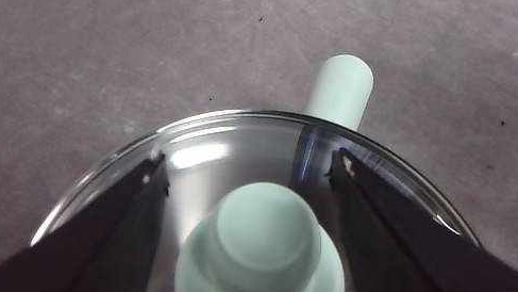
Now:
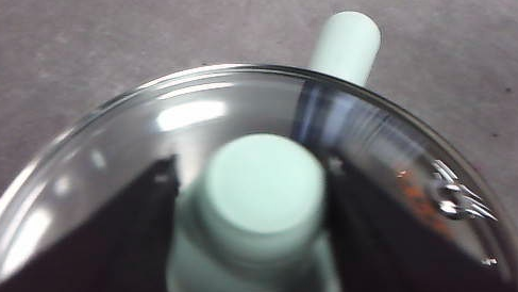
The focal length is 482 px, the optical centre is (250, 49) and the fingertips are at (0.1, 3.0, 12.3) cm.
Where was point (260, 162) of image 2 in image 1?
[260, 210]
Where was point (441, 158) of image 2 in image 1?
[428, 199]
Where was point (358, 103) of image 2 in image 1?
[354, 147]
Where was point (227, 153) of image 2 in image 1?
[231, 200]
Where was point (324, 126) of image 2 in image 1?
[322, 166]
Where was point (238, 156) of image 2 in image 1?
[241, 203]
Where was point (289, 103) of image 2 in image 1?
[289, 145]
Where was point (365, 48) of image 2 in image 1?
[358, 91]
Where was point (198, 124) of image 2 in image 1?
[206, 163]
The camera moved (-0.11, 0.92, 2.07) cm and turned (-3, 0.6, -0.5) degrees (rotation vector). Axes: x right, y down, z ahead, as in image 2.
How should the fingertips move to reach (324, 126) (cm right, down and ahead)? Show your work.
Match in image 1: (322, 166)
Lens distortion: small
With the camera's turn undone = (322, 166) rotated by (3, -0.6, 0.5) degrees = (315, 140)
Disparity in y = 140 − 126 = 14 px
Pixels from centre = 140 − 49 = 91 px
Depth = (focal length × move down − pixels from centre × move ahead) / disparity = (482 × 0.92 − 91 × 2.07) / 14 = (443.44 − 188.37) / 14 = 255.07 / 14 = 18.2 cm
Right of the camera = (x − centre x) × depth / focal length = (324 − 250) × 18.2 / 482 = 2.8 cm
Down from the camera = (y − centre y) × depth / focal length = (126 − 49) × 18.2 / 482 = 2.9 cm
Offset = (right, down, depth) − fingertips = (2.8, 2.9, 18.2) − (0.1, 3.0, 12.3) = (2.7, -0.1, 5.9) cm
Between the fingers? no
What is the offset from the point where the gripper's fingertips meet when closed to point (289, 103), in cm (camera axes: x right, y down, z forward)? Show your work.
Match in image 1: (289, 145)
Lens distortion: small
With the camera's turn undone = (289, 145) rotated by (3, -0.6, 0.5) degrees = (283, 119)
Disparity in y = 119 − 103 = 16 px
Pixels from centre = 119 − 49 = 70 px
Depth = (focal length × move down − pixels from centre × move ahead) / disparity = (482 × 0.92 − 70 × 2.07) / 16 = (443.44 − 144.9) / 16 = 298.54 / 16 = 18.7 cm
Right of the camera = (x − centre x) × depth / focal length = (289 − 250) × 18.7 / 482 = 1.5 cm
Down from the camera = (y − centre y) × depth / focal length = (103 − 49) × 18.7 / 482 = 2.1 cm
Offset = (right, down, depth) − fingertips = (1.5, 2.1, 18.7) − (0.1, 3.0, 12.3) = (1.4, -0.9, 6.4) cm
Between the fingers? no
